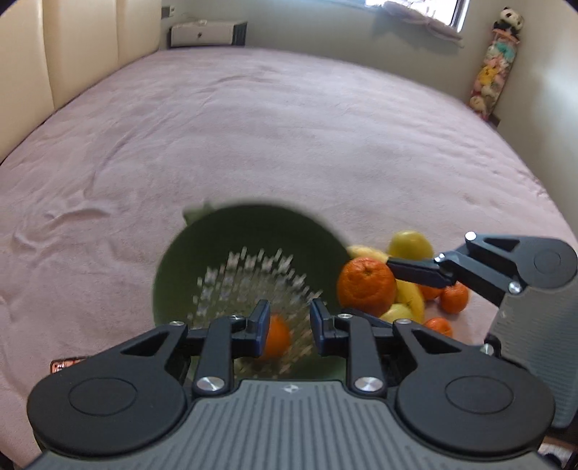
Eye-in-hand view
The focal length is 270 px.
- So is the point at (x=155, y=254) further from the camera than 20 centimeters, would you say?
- yes
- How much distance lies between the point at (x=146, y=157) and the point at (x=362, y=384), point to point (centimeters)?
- 54.8 centimeters
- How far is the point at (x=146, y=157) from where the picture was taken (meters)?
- 0.466 meters
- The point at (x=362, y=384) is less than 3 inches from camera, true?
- yes
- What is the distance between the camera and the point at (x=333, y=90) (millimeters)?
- 847 millimeters
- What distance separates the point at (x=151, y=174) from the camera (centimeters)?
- 43.3 centimeters
